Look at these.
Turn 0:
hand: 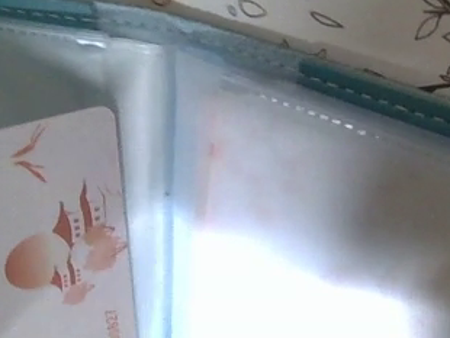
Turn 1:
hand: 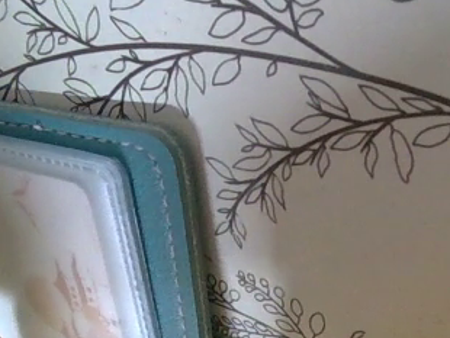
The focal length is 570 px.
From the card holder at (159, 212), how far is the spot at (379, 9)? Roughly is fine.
5 centimetres.
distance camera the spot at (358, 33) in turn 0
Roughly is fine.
9 centimetres.
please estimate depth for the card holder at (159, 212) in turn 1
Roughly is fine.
9 centimetres.
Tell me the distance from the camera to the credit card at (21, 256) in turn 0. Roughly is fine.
11 centimetres.
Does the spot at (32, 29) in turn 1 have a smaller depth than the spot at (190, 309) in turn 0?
Yes.
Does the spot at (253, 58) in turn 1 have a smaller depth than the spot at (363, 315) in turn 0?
Yes.
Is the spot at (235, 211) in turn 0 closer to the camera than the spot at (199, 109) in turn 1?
No.
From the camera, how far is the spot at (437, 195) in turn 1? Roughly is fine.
7 centimetres.
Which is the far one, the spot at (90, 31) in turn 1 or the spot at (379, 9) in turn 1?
The spot at (90, 31) in turn 1.
